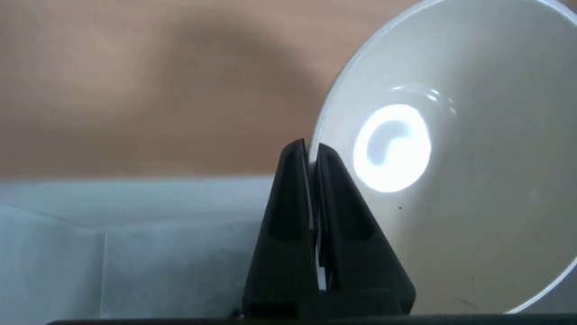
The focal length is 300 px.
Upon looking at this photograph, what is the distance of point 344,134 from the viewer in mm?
144

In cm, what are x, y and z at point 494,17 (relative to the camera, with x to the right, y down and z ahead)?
(8.0, -5.7, 11.1)

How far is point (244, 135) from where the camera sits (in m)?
0.208

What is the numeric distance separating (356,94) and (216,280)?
2.874 ft

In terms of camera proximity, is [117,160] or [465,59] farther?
[117,160]

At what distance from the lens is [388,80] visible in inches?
5.37

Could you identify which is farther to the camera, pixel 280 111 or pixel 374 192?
pixel 280 111

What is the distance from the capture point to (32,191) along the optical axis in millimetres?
235

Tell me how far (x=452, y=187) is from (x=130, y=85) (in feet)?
0.679

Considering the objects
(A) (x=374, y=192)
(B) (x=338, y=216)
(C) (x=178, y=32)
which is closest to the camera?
(B) (x=338, y=216)

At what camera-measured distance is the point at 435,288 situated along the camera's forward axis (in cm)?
13.4

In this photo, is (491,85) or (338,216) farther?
(491,85)

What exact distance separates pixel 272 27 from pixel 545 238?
232mm

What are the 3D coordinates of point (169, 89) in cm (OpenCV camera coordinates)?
(-8.1, -5.2, 20.2)

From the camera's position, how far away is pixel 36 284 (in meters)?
0.424

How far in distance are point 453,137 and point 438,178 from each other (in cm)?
2.3

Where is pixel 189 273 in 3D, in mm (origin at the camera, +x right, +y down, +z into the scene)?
(-287, 320, 862)

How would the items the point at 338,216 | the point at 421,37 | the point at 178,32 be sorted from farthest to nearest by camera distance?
1. the point at 178,32
2. the point at 421,37
3. the point at 338,216

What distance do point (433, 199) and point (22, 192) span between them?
30.5 cm

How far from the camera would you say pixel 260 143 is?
21.0 cm

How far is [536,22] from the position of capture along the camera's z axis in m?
0.108

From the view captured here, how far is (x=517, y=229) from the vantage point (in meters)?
0.136

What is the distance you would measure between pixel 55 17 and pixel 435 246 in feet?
0.898
